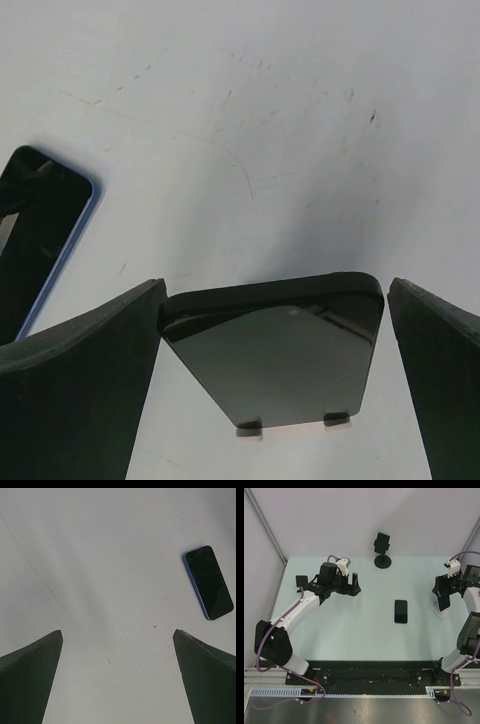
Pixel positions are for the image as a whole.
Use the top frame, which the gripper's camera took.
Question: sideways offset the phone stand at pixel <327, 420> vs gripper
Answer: 2.9 cm to the right

